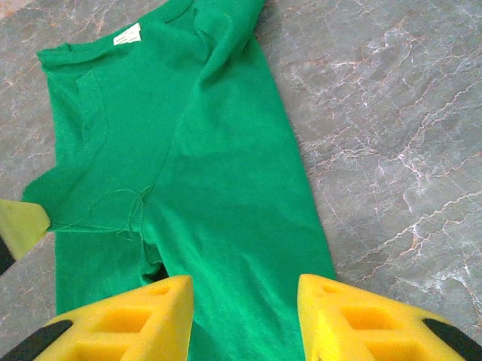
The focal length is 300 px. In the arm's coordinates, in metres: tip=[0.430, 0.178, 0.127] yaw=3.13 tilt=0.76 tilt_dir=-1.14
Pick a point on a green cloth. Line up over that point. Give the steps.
Green cloth: pixel (179, 169)
Where the gripper would land: (304, 267)
Offset right in the picture ≈ -0.084 m
Offset up in the picture ≈ 0.066 m
Picture right, in the arm's axes = (cos(yaw), sin(yaw)) = (cos(3.13), sin(3.13)) = (-1.000, 0.012)
Picture up, in the arm's axes = (-sin(yaw), cos(yaw)) = (-0.012, -1.000)
Move = offset right × picture right + offset up × picture up = -0.084 × (-1.000, 0.012) + 0.066 × (-0.012, -1.000) = (0.083, -0.067) m
New position = tip + move = (0.430, 0.178) + (0.083, -0.067) = (0.513, 0.111) m
Distance to move = √(0.083² + (-0.067)²) = 0.107 m
Already lined up (within 0.02 m)? 0.107 ≥ 0.02, so no
